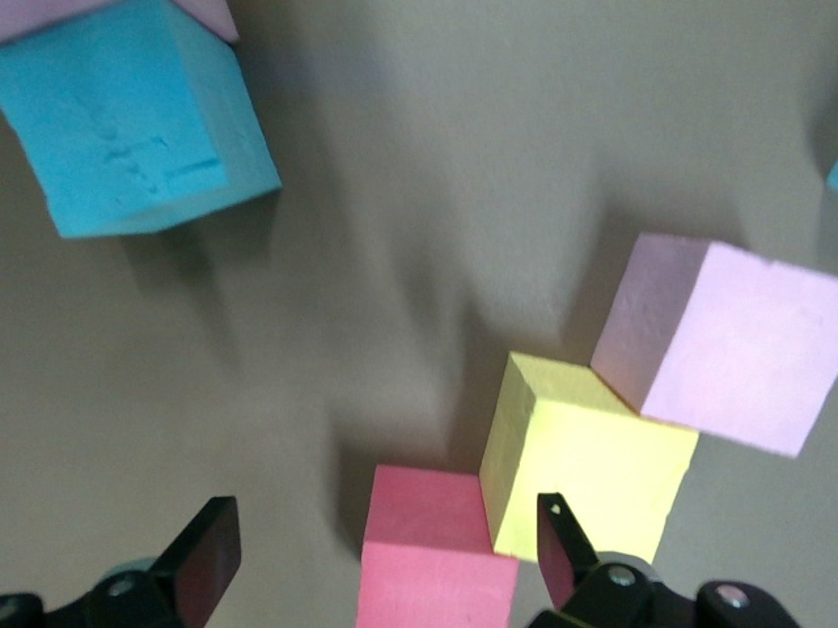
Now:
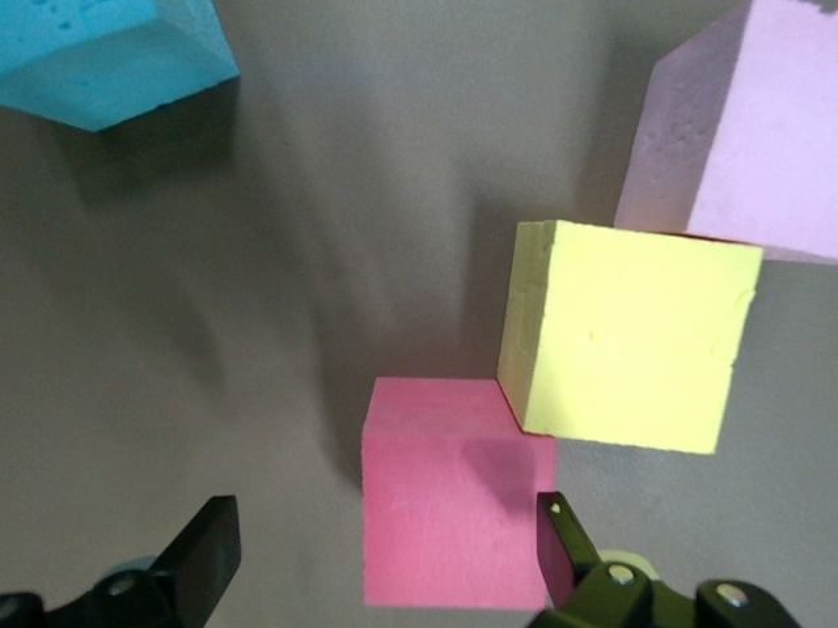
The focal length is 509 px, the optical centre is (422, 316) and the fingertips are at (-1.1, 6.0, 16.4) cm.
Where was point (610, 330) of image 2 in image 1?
[571, 482]
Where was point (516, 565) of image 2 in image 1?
out of view
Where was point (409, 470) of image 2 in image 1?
[398, 571]
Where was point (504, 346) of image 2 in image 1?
[488, 452]
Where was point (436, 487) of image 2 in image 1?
[419, 586]
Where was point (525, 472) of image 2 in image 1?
[491, 585]
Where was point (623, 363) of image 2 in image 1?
[579, 507]
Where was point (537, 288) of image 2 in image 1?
[517, 436]
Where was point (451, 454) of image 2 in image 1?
[433, 562]
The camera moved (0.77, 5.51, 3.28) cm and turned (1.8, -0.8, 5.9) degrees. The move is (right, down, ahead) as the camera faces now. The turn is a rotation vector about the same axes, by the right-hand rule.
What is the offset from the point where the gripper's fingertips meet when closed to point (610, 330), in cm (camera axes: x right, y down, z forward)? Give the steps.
Same point in image 1: (571, 482)
Lens distortion: small
Corrected for the turn = (571, 482) rotated by (-1.8, 0.8, -5.9) degrees = (598, 484)
Disparity in y = 484 - 330 = 154 px
Pixels from centre = 484 - 316 = 168 px
Depth = (focal length × move down - pixels from centre × move ahead) / disparity = (509 × 5.51 - 168 × 3.28) / 154 = (2804.59 - 551.04) / 154 = 2253.55 / 154 = 14.6 cm
Right of the camera = (x - centre x) × depth / focal length = (610 - 422) × 14.6 / 509 = 5.4 cm
Down from the camera = (y - centre y) × depth / focal length = (330 - 316) × 14.6 / 509 = 0.4 cm
From the fingertips = (right, down, depth) - fingertips = (5.4, 0.4, 14.6) - (-1.1, 6.0, 16.4) = (6.5, -5.6, -1.8) cm
Between the fingers? no
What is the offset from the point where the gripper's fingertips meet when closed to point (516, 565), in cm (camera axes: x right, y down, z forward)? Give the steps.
Same point in image 1: out of view, so can't triangulate
Depth by eye ≈ 15.7 cm
Right of the camera = (x - centre x) × depth / focal length = (516 - 422) × 15.7 / 509 = 2.9 cm
Down from the camera = (y - centre y) × depth / focal length = (565 - 316) × 15.7 / 509 = 7.7 cm
From the fingertips = (right, down, depth) - fingertips = (2.9, 7.7, 15.7) - (-1.1, 6.0, 16.4) = (4.0, 1.7, -0.7) cm
Between the fingers? maybe
